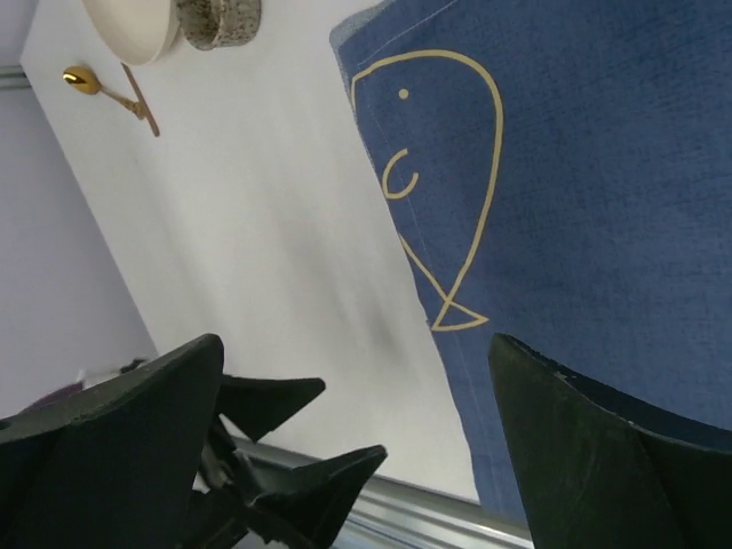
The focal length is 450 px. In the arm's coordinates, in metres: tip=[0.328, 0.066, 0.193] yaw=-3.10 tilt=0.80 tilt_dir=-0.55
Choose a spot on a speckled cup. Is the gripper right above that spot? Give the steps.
Speckled cup: pixel (212, 23)
Spot straight below the gripper: (543, 216)
Gap right in the image ≈ -0.302 m
Gap up in the image ≈ 0.110 m
Image right, in the arm's axes = (cos(yaw), sin(yaw)) = (cos(-3.10), sin(-3.10)) = (-0.999, -0.042)
Image up, in the arm's axes = (-sin(yaw), cos(yaw)) = (0.042, -0.999)
Move = gap right × image right + gap up × image up = -0.302 × (-0.999, -0.042) + 0.110 × (0.042, -0.999) = (0.306, -0.097) m
New position = tip + move = (0.328, 0.066) + (0.306, -0.097) = (0.634, -0.031) m
Length of the move = √(0.306² + (-0.097)²) = 0.321 m
Lined up (within 0.02 m)? 0.321 ≥ 0.02, so no
